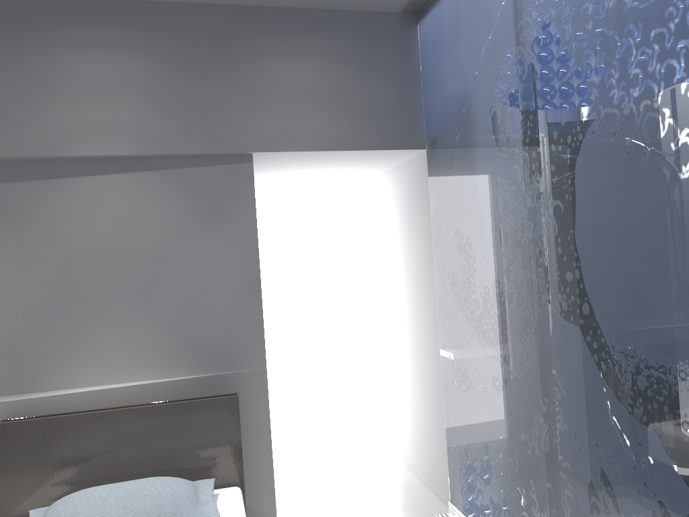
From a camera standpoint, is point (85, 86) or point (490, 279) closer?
point (490, 279)

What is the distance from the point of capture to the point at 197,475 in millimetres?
2736

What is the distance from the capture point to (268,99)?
305 cm

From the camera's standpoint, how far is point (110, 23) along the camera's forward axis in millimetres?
2860

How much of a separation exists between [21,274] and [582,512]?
8.44 feet

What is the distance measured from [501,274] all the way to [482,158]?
0.52 meters

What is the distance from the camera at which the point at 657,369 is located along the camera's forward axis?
1643 mm

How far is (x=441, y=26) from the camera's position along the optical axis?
2.95 metres

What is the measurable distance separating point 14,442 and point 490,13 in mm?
2717

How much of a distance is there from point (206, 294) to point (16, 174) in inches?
41.0

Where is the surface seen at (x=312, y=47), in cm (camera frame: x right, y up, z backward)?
(-17, 110, -312)

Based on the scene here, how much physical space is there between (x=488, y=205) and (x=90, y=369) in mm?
2010

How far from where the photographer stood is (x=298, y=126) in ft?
10.1

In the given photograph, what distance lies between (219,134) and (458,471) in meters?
2.12

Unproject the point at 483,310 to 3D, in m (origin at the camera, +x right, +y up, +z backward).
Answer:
(0.63, -0.24, -2.71)

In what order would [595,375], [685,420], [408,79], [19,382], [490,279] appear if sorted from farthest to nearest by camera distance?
1. [408,79]
2. [19,382]
3. [490,279]
4. [595,375]
5. [685,420]

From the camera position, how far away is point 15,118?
2.74 m

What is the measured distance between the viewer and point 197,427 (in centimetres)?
275

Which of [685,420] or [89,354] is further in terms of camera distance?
[89,354]

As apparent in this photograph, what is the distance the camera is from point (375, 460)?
13.8 ft

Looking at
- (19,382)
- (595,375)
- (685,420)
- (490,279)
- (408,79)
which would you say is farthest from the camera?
(408,79)

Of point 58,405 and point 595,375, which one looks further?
point 58,405

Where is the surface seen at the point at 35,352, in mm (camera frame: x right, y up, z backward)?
(-1451, -441, -2806)
